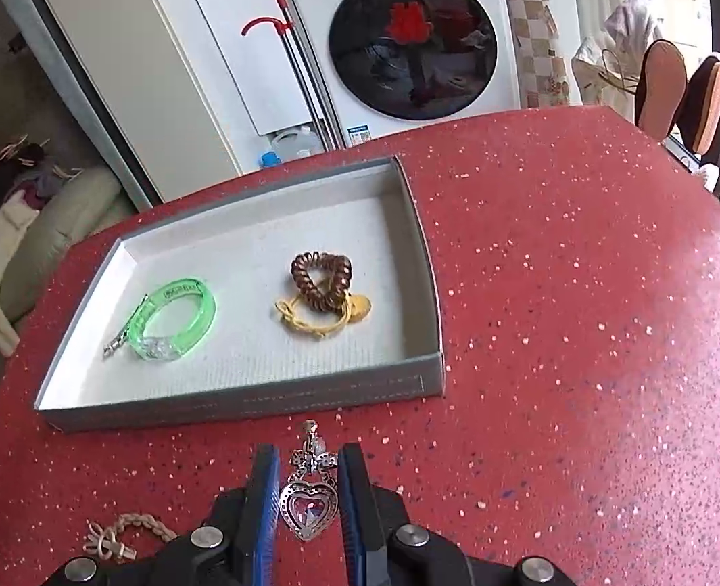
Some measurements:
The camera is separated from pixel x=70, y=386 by 271 millimeters.
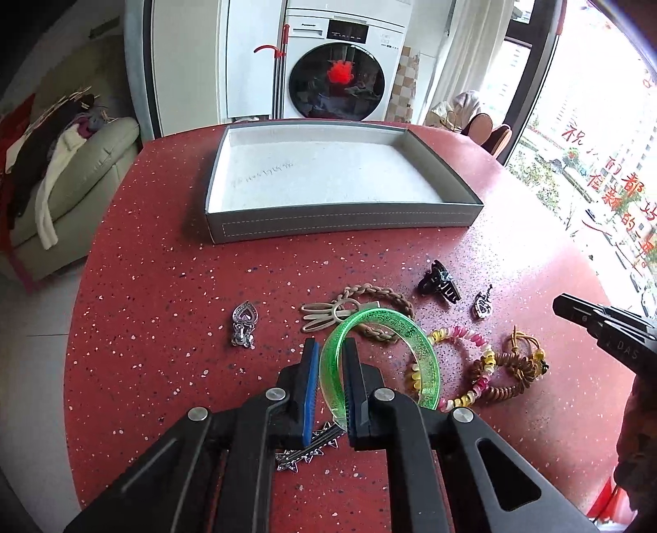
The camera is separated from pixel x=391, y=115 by 1234 millimeters.
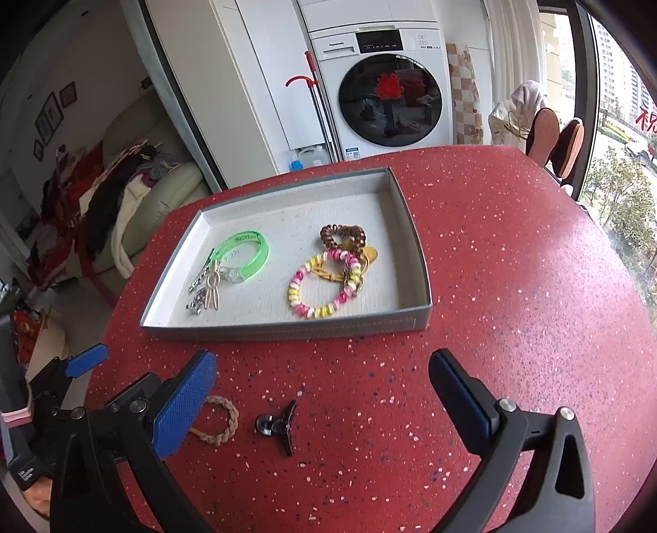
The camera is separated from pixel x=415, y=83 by 831 millimeters.
